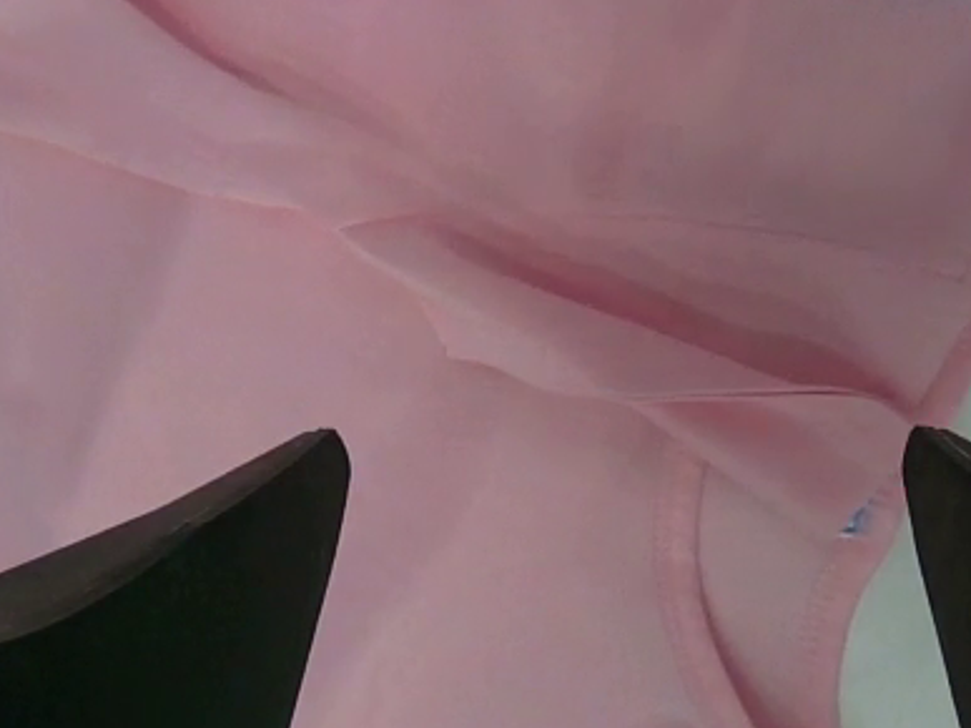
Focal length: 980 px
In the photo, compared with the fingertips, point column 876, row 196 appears higher.
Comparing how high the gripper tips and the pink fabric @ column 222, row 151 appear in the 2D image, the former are lower.
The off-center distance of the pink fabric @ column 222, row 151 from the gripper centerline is 5 inches left.
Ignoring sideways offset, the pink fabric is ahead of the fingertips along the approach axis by 7 inches.
